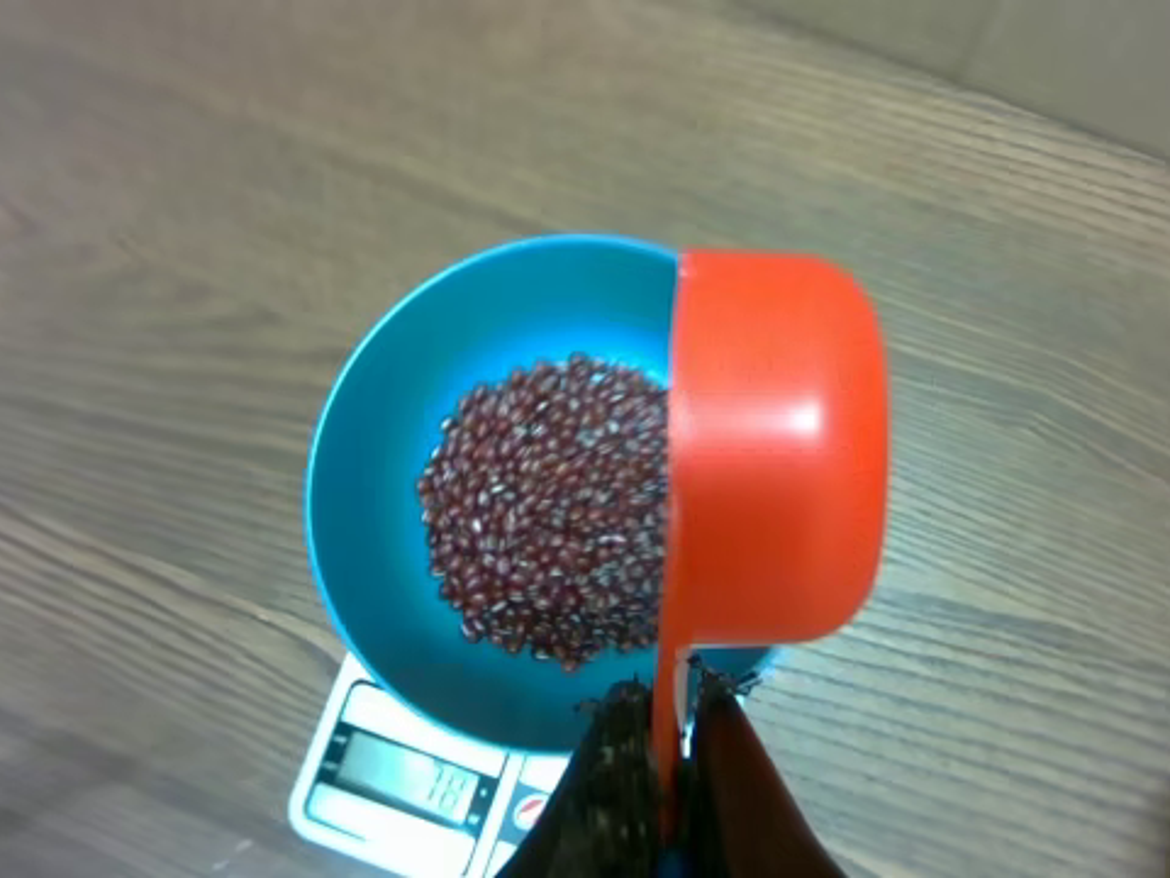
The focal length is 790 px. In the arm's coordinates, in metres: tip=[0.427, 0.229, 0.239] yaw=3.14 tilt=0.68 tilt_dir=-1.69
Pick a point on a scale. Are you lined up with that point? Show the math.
Scale: at (413, 796)
Spot straight below the gripper: (639, 663)
Gap right in the picture ~ -0.085 m
Gap up in the picture ~ -0.049 m
Picture right, in the arm's axes = (cos(yaw), sin(yaw)) = (cos(3.14), sin(3.14)) = (-1.000, 0.002)
Picture up, in the arm's axes = (-sin(yaw), cos(yaw)) = (-0.002, -1.000)
Move = gap right * picture right + gap up * picture up = -0.085 * (-1.000, 0.002) + (-0.049) * (-0.002, -1.000) = (0.085, 0.049) m
Target = tip + move = (0.427, 0.229) + (0.085, 0.049) = (0.512, 0.278) m
Distance to move = sqrt(0.085**2 + 0.049**2) = 0.098 m
Lined up (within 0.02 m)? 0.098 >= 0.02, so no
